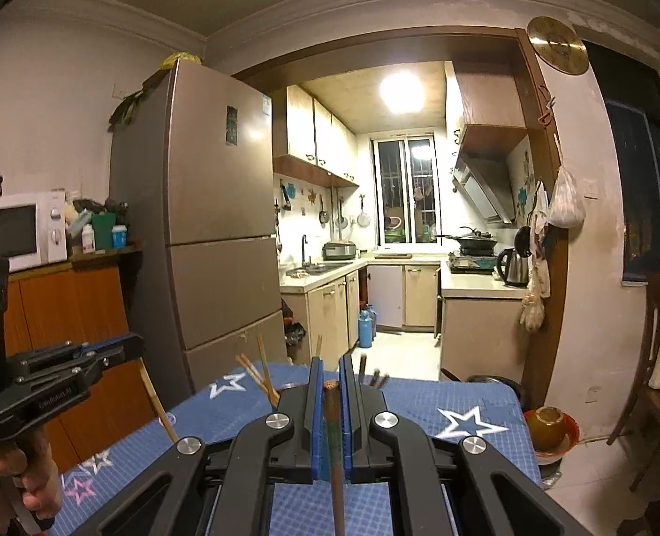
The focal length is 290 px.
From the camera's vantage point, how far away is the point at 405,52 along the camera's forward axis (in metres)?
1.188

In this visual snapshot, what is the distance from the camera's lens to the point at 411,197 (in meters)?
3.365

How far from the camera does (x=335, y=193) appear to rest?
3518mm

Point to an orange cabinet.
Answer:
(72, 325)

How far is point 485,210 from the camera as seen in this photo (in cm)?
218.0

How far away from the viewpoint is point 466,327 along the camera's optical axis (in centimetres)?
140.1

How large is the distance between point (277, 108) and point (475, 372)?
2.153 m

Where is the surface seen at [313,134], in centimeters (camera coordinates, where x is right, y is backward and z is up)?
(-13.4, -221.4, 110.9)

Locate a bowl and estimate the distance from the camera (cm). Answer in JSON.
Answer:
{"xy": [549, 426], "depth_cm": 80.6}

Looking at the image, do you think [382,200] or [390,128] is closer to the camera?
[390,128]

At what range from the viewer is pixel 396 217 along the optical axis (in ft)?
11.396

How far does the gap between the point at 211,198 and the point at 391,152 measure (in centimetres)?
292.1

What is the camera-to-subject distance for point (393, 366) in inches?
88.82

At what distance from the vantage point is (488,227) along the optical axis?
2.389 meters

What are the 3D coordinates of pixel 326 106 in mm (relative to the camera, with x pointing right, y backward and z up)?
(-35, -2482, 1566)

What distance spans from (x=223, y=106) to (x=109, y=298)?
83.5 centimetres

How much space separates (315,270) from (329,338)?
1.878 feet

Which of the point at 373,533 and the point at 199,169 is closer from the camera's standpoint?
the point at 373,533

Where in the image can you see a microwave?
(11, 231)

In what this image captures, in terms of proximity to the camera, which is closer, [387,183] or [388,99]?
[388,99]
